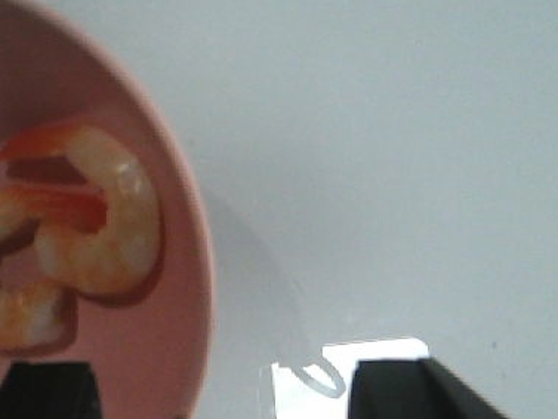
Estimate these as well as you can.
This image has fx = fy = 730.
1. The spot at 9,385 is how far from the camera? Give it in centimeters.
It's about 9.7 cm away.
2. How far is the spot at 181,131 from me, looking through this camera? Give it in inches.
It's 8.5 in away.
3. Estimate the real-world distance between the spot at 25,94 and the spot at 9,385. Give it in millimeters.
Roughly 105 mm.
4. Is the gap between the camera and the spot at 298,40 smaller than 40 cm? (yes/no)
yes
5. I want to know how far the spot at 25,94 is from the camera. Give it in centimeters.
The camera is 18.3 cm from the spot at 25,94.
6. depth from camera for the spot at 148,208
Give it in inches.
It's roughly 7.2 in from the lens.
